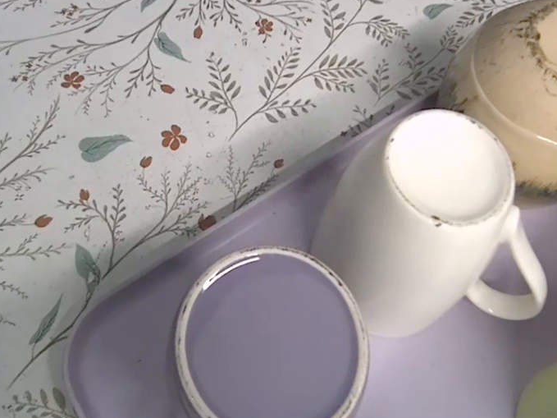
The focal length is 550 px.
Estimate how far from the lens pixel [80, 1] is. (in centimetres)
The depth is 38.9 centimetres.
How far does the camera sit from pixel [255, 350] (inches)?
Somewhere near 8.3 inches.
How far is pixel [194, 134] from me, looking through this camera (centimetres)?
Estimated at 35.1 centimetres.
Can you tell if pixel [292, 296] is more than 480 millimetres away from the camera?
no
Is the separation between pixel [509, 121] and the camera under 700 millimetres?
yes
